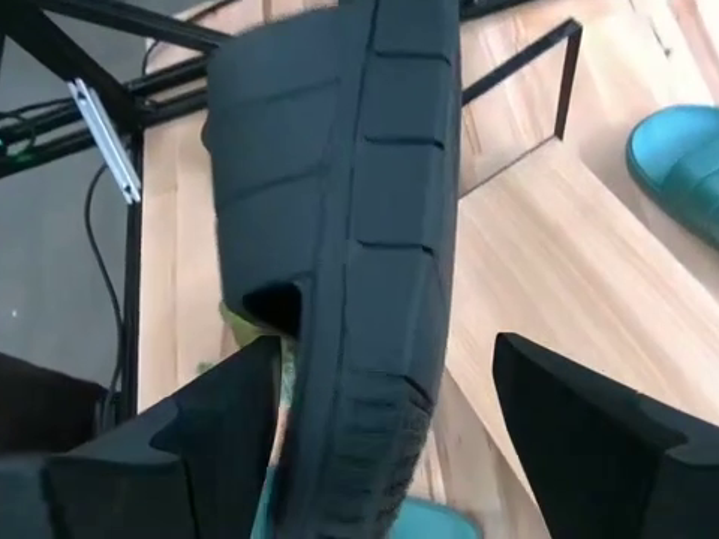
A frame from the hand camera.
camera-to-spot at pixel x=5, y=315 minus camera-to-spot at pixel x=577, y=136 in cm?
It's 135 cm deeper.
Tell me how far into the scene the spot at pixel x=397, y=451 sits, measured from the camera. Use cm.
The spot at pixel x=397, y=451 sits about 9 cm away.
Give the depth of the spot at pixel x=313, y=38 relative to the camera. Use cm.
About 11 cm.
